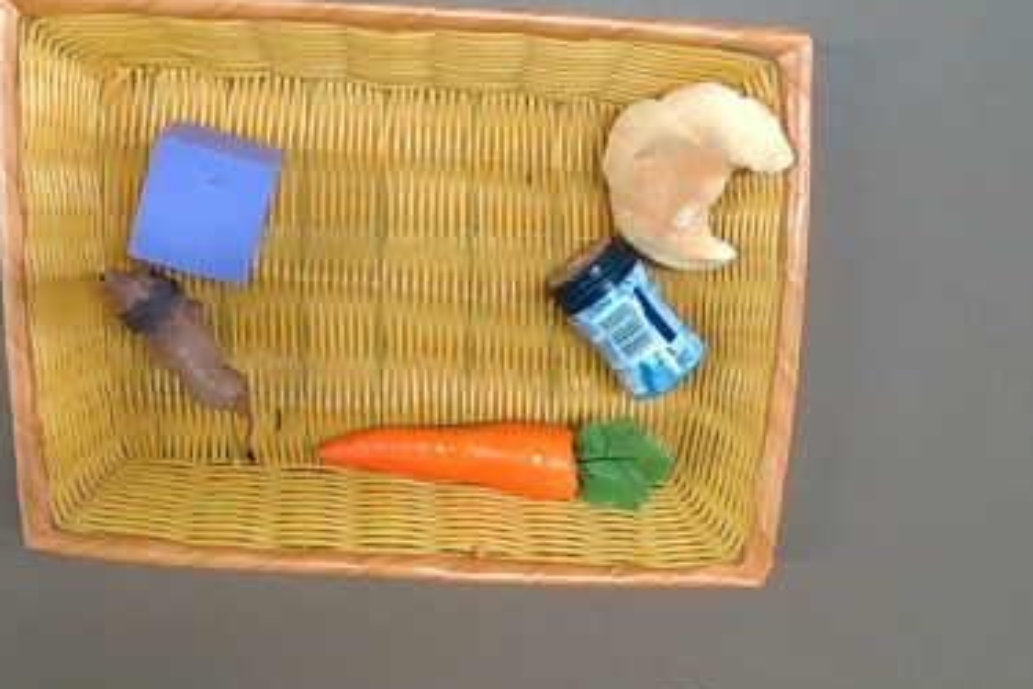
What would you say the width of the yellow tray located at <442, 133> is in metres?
0.396
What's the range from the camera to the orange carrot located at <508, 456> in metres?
0.582
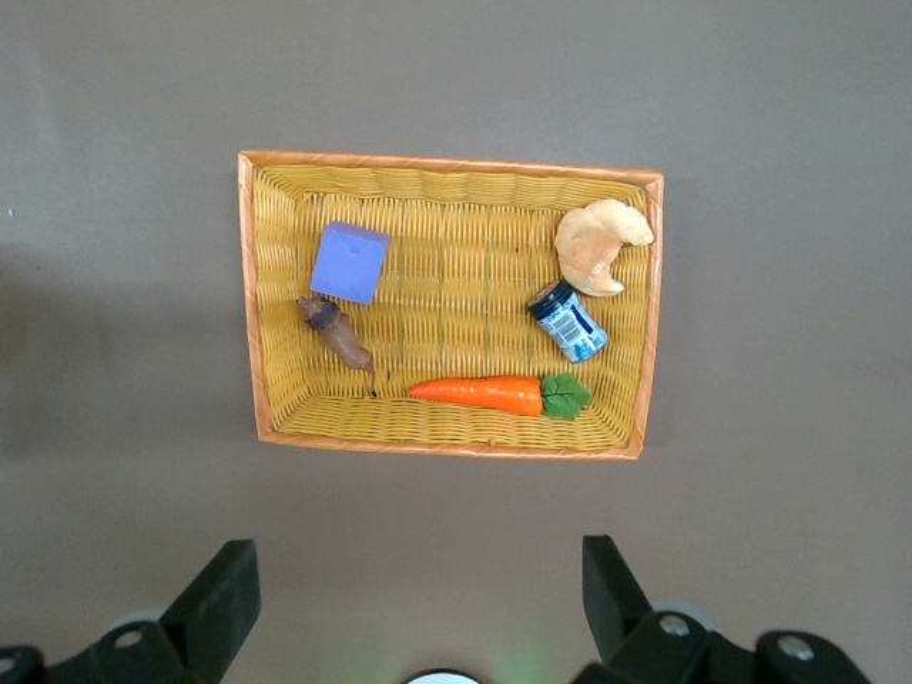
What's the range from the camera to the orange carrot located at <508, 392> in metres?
0.583
